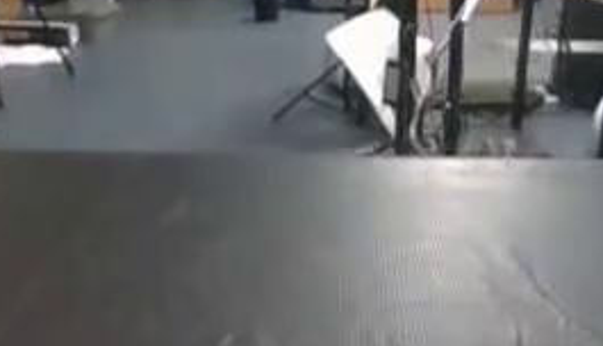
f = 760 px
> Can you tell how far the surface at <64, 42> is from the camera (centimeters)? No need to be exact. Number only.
478
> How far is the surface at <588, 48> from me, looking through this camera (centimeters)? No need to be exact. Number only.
356
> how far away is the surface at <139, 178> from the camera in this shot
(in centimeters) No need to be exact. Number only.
54
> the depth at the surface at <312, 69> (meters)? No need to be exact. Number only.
4.24
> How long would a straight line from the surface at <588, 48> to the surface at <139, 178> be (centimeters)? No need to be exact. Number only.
342
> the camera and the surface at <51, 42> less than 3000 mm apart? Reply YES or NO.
NO
